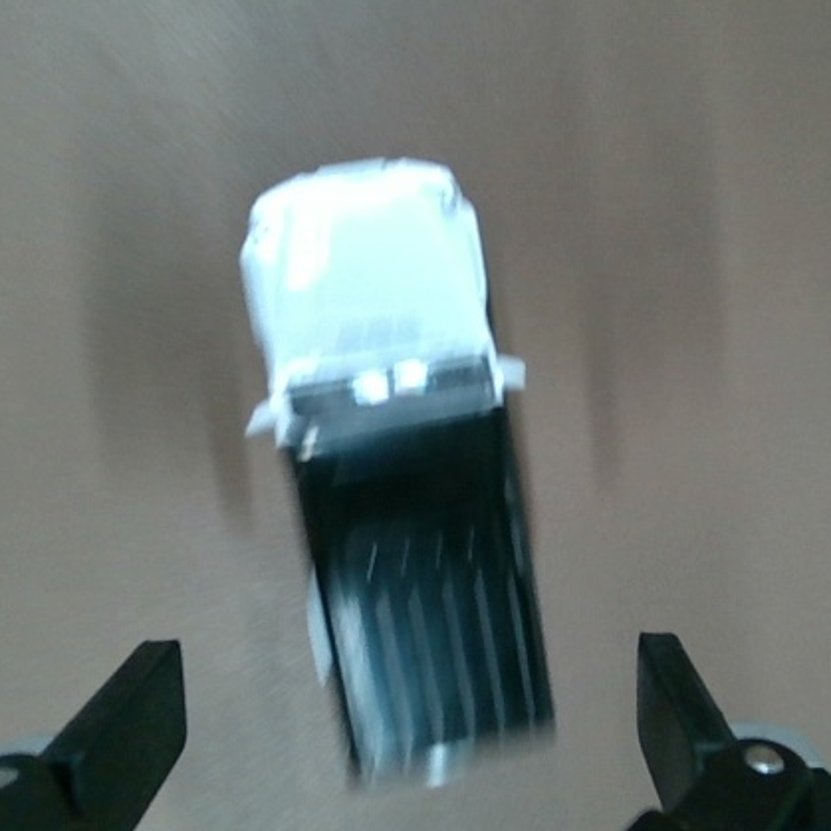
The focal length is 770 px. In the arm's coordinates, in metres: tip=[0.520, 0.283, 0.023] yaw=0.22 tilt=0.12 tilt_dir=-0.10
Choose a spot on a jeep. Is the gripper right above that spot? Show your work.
Jeep: at (391, 514)
Where the gripper would land: (416, 654)
Error right in the picture ≈ -0.005 m
Error up in the picture ≈ 0.034 m
Picture right, in the arm's axes = (cos(yaw), sin(yaw)) = (cos(0.22), sin(0.22)) = (0.976, 0.218)
Picture up, in the arm's axes = (-sin(yaw), cos(yaw)) = (-0.218, 0.976)
Move = error right · picture right + error up · picture up = -0.005 · (0.976, 0.218) + 0.034 · (-0.218, 0.976) = (-0.012, 0.032) m
New position = tip + move = (0.520, 0.283) + (-0.012, 0.032) = (0.508, 0.315) m
Length of the move = √((-0.012)² + 0.032²) = 0.034 m
Lined up (within 0.02 m)? 0.034 ≥ 0.02, so no
